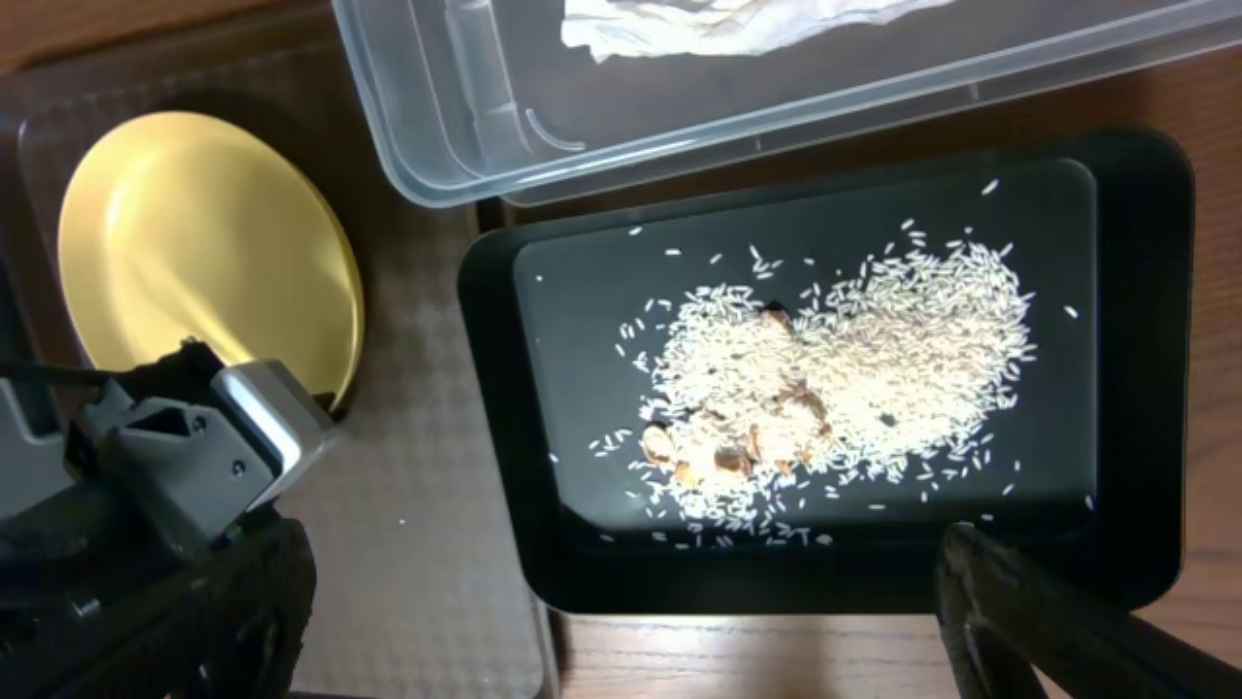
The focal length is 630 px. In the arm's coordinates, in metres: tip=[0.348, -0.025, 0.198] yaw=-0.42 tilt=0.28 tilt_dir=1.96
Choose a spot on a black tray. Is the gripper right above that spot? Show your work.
Black tray: at (1089, 206)
Going straight down, the gripper lands at: (710, 321)
Error right in the picture ≈ 0.147 m
Error up in the picture ≈ 0.054 m
Picture right, in the arm's axes = (cos(yaw), sin(yaw)) = (cos(-0.42), sin(-0.42)) = (0.913, -0.408)
Picture up, in the arm's axes = (-sin(yaw), cos(yaw)) = (0.408, 0.913)
Move = error right · picture right + error up · picture up = 0.147 · (0.913, -0.408) + 0.054 · (0.408, 0.913) = (0.156, -0.011) m
New position = tip + move = (0.348, -0.025) + (0.156, -0.011) = (0.504, -0.036) m
Distance to move = √(0.156² + (-0.011)²) = 0.156 m
Lined up (within 0.02 m)? 0.156 ≥ 0.02, so no
